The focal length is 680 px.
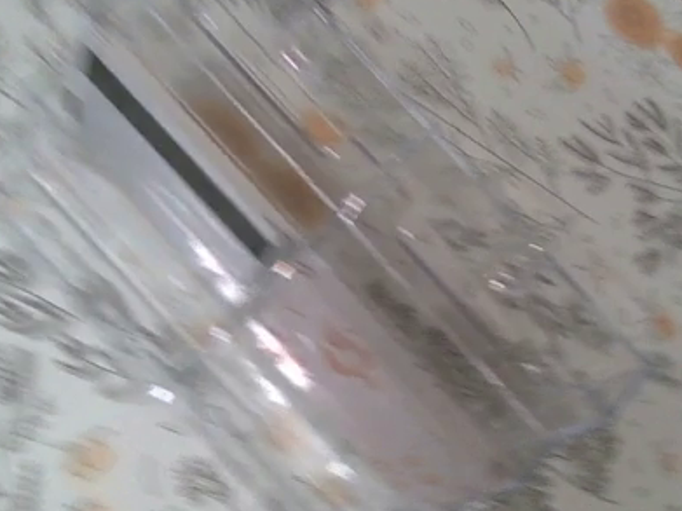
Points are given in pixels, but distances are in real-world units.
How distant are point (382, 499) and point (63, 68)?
0.713ft

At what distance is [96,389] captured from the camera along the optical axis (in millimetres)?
249

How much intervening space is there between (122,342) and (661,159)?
0.949 feet

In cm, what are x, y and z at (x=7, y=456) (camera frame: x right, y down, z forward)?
(-11.4, 6.9, 23.4)

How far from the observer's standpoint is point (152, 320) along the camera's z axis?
0.862 feet

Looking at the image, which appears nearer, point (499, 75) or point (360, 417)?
point (360, 417)

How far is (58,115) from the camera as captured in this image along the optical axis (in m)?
0.28

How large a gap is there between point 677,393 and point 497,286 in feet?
0.34

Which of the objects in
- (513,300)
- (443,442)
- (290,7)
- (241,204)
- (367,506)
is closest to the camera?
(241,204)

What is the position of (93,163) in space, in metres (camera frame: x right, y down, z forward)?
(-0.093, -0.035, 0.264)

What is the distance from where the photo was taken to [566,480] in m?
0.29

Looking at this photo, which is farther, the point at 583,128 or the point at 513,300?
the point at 583,128

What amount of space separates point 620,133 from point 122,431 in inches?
11.26

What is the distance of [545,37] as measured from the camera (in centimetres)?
36.9

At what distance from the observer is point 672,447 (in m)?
0.30

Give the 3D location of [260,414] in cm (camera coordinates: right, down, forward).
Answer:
(-3.1, 6.1, 26.1)

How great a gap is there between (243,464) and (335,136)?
0.487ft

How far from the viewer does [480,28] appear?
35.8 cm

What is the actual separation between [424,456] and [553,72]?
0.22 meters

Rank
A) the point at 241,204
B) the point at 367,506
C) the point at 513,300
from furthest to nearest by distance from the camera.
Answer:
the point at 513,300
the point at 367,506
the point at 241,204

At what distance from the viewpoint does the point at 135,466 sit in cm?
24.4

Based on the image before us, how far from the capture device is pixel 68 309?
256 mm

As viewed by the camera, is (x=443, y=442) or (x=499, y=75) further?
(x=499, y=75)
